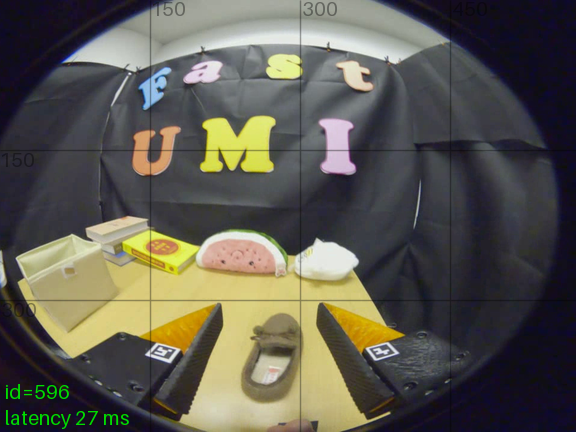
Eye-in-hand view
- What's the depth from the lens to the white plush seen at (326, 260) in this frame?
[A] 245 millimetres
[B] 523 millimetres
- B
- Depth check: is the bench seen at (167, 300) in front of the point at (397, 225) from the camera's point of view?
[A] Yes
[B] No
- A
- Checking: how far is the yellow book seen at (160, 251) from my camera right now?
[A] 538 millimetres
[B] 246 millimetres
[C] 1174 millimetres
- A
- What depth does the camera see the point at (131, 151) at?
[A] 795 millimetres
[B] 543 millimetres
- A
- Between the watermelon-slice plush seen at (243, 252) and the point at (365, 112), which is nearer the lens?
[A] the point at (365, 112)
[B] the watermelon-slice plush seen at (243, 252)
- B
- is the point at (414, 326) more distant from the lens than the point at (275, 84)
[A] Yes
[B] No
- B
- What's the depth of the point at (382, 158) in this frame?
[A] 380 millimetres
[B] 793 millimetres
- B
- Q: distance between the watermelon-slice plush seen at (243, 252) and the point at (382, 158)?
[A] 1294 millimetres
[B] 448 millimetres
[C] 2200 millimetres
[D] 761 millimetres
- D
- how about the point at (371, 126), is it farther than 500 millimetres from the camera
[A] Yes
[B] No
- A
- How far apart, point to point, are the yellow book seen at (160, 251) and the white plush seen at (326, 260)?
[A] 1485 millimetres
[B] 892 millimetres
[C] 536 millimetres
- C
